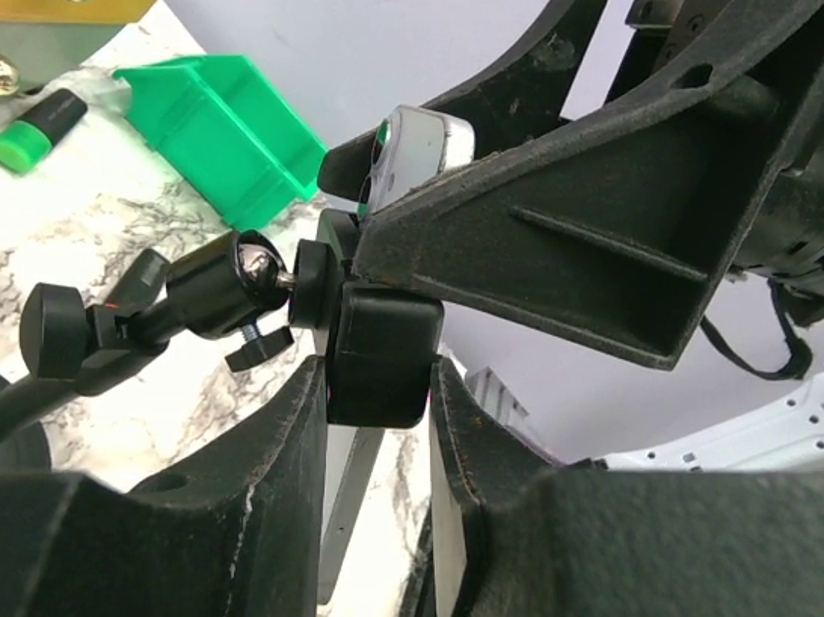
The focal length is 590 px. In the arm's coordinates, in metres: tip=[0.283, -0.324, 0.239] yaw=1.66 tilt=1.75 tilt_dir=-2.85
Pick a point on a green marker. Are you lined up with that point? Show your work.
Green marker: at (30, 138)
Where the gripper would land if it went straight down: (379, 370)
Offset right in the image ≈ -0.139 m
Offset up in the image ≈ 0.262 m
Image right, in the arm's axes = (cos(yaw), sin(yaw)) = (cos(1.66), sin(1.66)) = (-0.089, 0.996)
Image up, in the arm's axes = (-sin(yaw), cos(yaw)) = (-0.996, -0.089)
Move = offset right × image right + offset up × image up = -0.139 × (-0.089, 0.996) + 0.262 × (-0.996, -0.089) = (-0.249, -0.162) m
Goal = tip + move = (0.283, -0.324) + (-0.249, -0.162) = (0.034, -0.486) m
Length of the move = √((-0.249)² + (-0.162)²) = 0.297 m
Lined up (within 0.02 m)? 0.297 ≥ 0.02, so no
